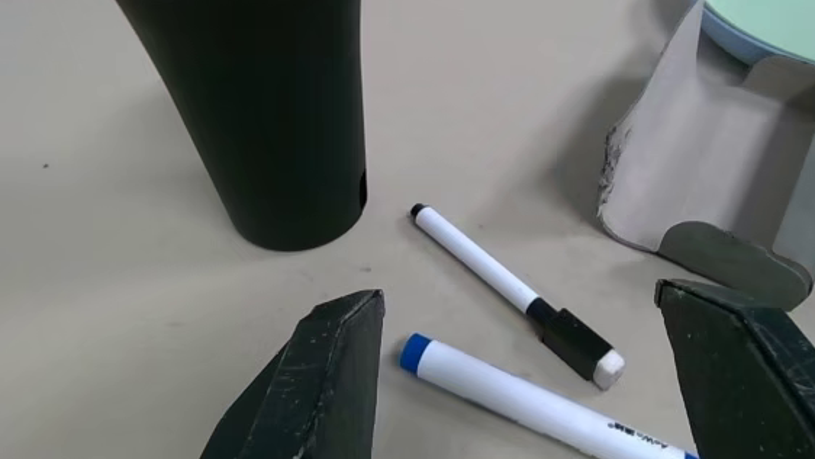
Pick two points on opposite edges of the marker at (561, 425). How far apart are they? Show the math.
Physical size ≈ 1.1 cm
Edge pixels: (556, 439), (572, 403)
Size in the image = √((572 − 556)² + (439 − 403)²) = 39 px
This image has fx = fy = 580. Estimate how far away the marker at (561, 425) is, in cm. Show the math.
Distance from the camera = focal length × physical size / size in the image = 580 × 1.1 / 39 = 16.4 cm
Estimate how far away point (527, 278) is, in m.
0.21
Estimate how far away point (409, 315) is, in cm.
20.0
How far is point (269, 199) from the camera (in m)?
0.20
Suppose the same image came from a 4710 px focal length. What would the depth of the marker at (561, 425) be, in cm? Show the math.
Distance from the camera = focal length × physical size / size in the image = 4710 × 1.1 / 39 = 132.8 cm
